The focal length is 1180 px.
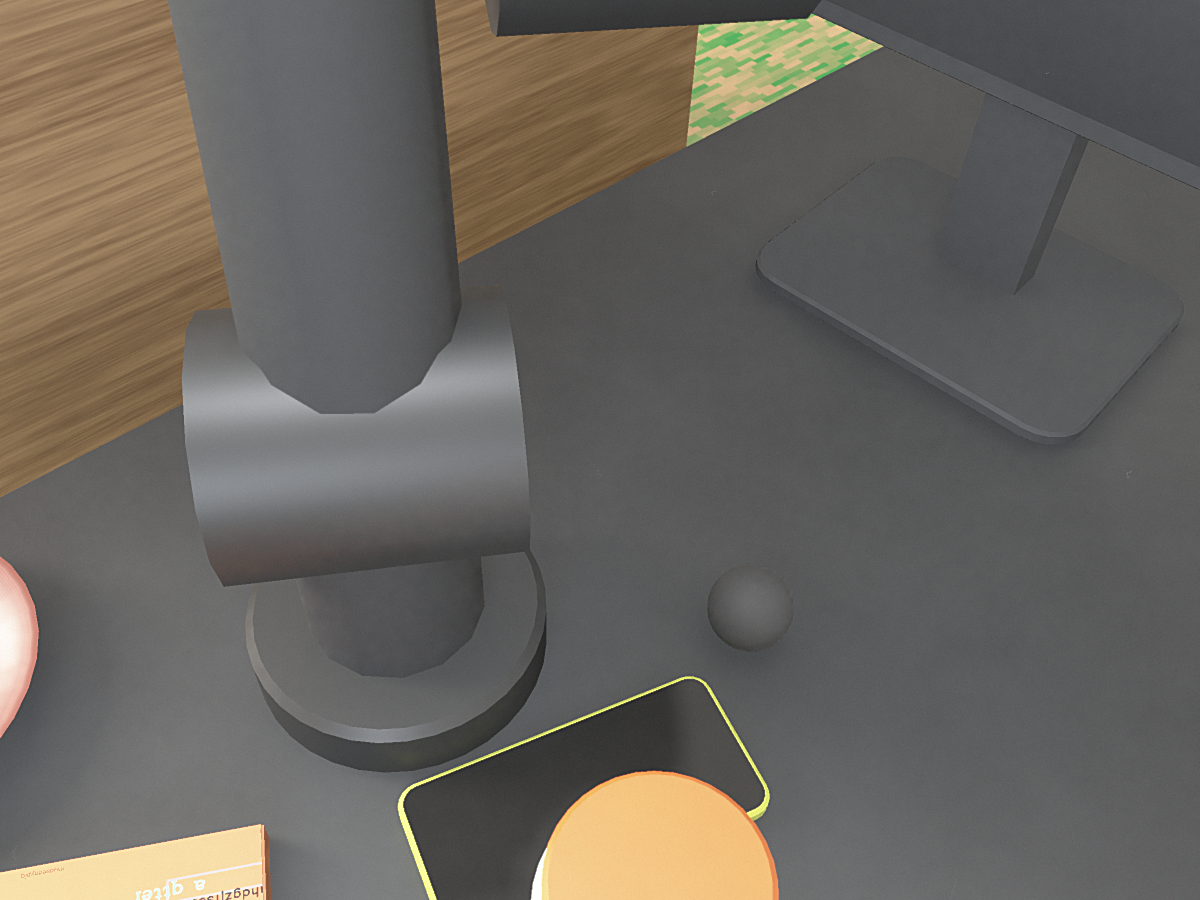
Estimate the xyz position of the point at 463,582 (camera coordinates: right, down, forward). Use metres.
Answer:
(-0.055, 0.054, 0.475)

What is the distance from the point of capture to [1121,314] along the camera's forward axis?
698 mm

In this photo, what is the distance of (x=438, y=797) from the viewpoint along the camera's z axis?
0.490 m

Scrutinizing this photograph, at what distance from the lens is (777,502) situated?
23.98 inches

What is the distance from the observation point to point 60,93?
75.9cm

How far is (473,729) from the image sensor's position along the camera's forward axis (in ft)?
1.627

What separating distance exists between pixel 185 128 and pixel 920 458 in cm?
56.0

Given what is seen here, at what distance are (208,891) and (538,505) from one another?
0.237 meters

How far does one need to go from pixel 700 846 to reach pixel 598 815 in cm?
3.2

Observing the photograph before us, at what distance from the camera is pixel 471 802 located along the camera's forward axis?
0.489 meters

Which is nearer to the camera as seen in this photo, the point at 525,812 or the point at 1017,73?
the point at 525,812

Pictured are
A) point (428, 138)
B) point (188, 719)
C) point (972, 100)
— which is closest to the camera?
point (428, 138)

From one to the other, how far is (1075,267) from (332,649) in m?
0.507

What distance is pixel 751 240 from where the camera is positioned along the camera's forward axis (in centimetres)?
74.8

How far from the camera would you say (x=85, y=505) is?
1.947 ft

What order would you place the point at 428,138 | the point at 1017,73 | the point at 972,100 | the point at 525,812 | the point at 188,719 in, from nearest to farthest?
the point at 428,138
the point at 525,812
the point at 188,719
the point at 1017,73
the point at 972,100

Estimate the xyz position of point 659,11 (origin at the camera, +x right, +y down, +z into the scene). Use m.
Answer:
(0.020, -0.146, 0.391)

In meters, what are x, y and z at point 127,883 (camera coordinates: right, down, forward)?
(-0.184, 0.169, 0.458)

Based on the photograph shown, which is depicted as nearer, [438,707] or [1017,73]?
[438,707]

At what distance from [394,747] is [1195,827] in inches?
13.41

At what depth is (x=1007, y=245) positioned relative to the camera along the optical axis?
689mm

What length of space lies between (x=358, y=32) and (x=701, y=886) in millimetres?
261
